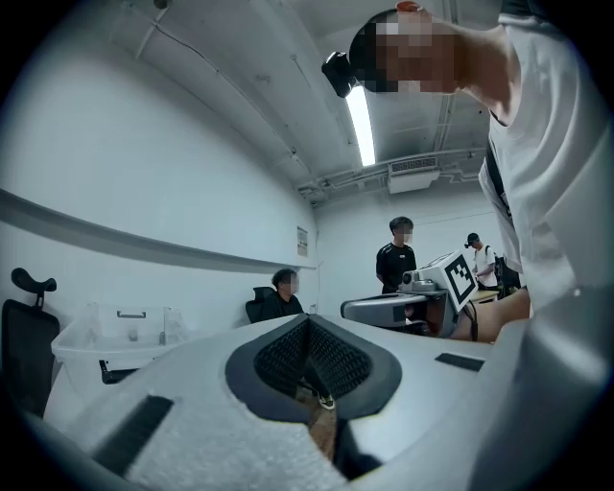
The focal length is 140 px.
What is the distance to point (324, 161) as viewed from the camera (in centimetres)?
232.3

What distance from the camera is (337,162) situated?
234.5cm

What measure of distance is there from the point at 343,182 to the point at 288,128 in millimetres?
1379

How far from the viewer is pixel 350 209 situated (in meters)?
2.965

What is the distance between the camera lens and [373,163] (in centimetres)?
179.1

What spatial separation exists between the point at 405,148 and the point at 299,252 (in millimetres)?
2626

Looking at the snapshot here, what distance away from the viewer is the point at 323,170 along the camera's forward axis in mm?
2523

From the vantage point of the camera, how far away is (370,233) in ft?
8.892

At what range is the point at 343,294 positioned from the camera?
2.720 meters

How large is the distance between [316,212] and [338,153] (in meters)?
1.407

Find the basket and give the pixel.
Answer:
(114, 338)

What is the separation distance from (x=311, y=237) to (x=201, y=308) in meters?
2.273

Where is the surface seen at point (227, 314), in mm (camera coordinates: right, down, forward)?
(-823, 730, 1321)

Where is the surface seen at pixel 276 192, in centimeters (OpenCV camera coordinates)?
(-46.3, -80.4, 214.4)

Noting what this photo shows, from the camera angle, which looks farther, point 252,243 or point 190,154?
point 252,243

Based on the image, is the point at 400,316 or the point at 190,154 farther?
the point at 190,154

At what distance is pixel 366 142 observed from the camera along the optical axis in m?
1.471

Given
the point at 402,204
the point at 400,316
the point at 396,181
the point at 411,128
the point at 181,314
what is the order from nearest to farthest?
the point at 400,316, the point at 181,314, the point at 411,128, the point at 396,181, the point at 402,204
